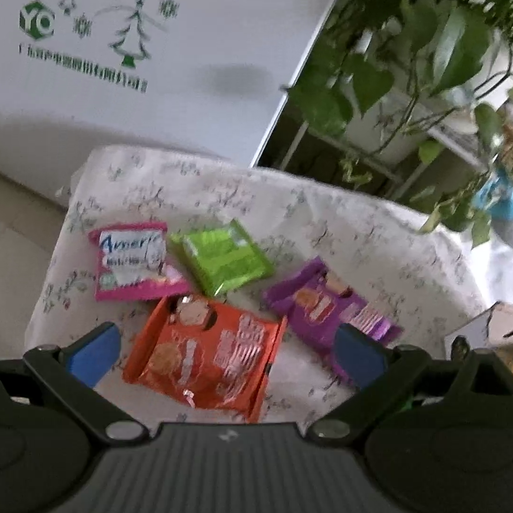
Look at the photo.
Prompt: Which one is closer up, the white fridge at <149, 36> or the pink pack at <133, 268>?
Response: It's the pink pack.

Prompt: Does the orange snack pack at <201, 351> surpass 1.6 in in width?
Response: yes

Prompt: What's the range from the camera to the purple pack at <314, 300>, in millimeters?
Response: Close to 295 mm.

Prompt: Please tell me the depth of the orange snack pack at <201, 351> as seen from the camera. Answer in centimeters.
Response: I'd say 22.9 cm.

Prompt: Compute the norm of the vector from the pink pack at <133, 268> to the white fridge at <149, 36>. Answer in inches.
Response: 9.9 in or so.

